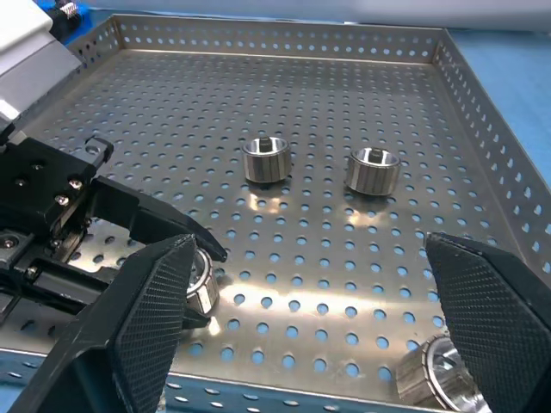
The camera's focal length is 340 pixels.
- depth to the spot at pixel (148, 186): 250 millimeters
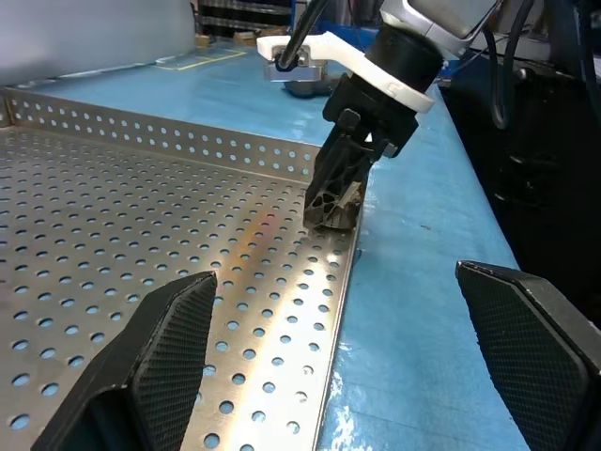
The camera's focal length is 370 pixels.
- depth to the spot at pixel (218, 274): 238 millimeters
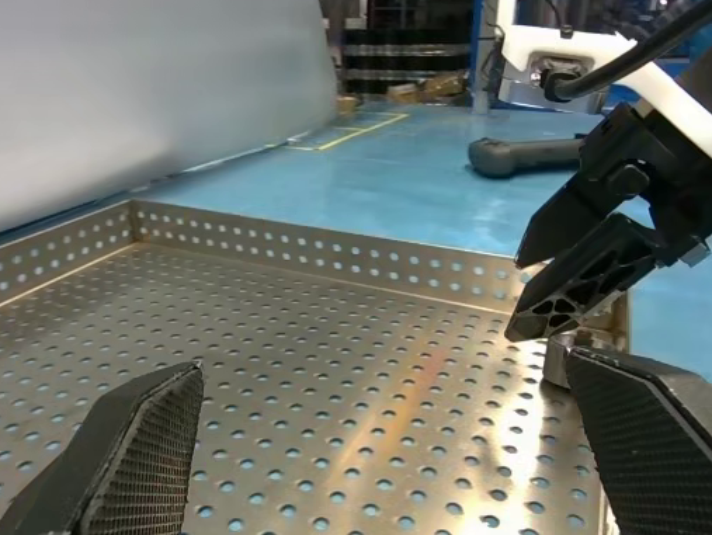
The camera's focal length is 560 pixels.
- depth to the spot at pixel (233, 351): 329 millimeters
